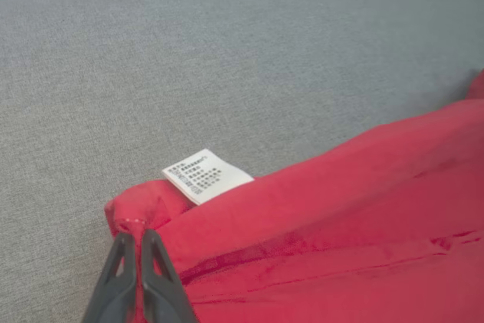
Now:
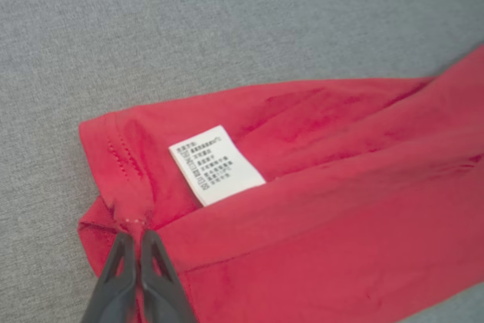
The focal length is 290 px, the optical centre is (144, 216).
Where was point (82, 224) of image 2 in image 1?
hidden
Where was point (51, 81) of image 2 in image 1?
[81, 186]
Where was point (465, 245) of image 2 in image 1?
out of view
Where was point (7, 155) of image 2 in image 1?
[43, 252]
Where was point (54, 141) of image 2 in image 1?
[83, 239]
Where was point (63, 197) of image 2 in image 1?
[91, 290]
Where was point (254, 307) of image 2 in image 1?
out of view
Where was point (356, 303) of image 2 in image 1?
out of view
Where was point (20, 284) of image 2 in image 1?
out of view
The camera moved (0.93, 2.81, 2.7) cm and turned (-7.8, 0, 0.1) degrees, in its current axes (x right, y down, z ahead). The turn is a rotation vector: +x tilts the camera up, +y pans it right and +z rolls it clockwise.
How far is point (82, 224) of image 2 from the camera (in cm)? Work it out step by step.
In image 1: hidden, so can't triangulate
Estimated depth ≈ 13.3 cm
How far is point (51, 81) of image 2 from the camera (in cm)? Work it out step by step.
In image 1: (81, 186)
Lens distortion: small
Without the rotation = (81, 186) rotated by (7.8, 0, -0.1) degrees = (79, 145)
Shift in y = 145 - 81 = 64 px
Pixels from centre = 145 - 216 = -71 px
Depth = (focal length × move down - pixels from centre × move ahead) / shift = (290 × 2.81 - (-71) × 2.7) / 64 = (814.9 - (-191.7)) / 64 = 1006.6 / 64 = 15.7 cm
